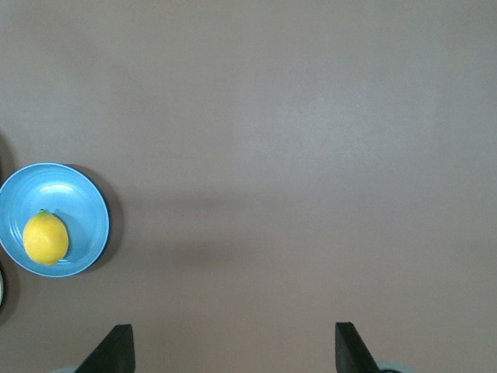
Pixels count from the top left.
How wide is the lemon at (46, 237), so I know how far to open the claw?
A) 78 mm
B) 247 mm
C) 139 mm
A)
